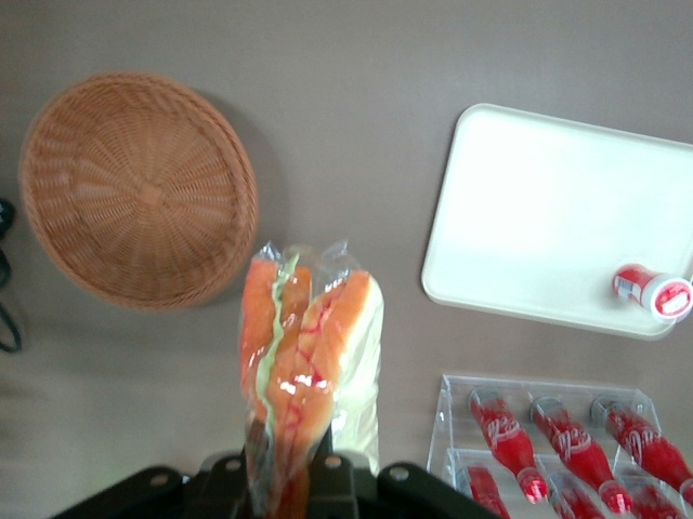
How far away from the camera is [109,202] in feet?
1.832

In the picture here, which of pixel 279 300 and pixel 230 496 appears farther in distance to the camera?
pixel 279 300

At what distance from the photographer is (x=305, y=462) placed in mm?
127

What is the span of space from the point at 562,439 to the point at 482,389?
0.121m

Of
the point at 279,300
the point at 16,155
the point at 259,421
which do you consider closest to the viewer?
the point at 259,421

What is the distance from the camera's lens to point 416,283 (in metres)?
0.598

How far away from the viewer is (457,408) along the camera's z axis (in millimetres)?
645

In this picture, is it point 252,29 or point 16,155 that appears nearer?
point 252,29

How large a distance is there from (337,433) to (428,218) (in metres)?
0.448

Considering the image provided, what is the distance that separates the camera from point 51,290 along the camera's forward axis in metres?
0.603

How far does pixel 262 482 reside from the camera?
0.116 metres

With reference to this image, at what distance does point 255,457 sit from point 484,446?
0.636 metres

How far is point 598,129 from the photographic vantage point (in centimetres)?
54.2

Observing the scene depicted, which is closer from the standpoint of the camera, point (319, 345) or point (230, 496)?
point (230, 496)

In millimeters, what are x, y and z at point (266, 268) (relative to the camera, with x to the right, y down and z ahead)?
(-36, 2, 182)

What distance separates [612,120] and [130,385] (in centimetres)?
77.9

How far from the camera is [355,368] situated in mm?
160

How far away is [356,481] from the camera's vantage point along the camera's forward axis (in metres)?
0.110

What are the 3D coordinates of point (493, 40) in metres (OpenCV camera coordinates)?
(0.178, -0.279, 0.518)

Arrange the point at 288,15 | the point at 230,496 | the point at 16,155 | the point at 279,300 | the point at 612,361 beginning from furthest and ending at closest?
the point at 612,361
the point at 16,155
the point at 288,15
the point at 279,300
the point at 230,496

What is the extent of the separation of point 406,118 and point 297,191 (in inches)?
6.78

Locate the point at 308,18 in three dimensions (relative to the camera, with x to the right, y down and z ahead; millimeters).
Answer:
(-51, -303, 513)

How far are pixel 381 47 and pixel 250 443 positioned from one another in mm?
514
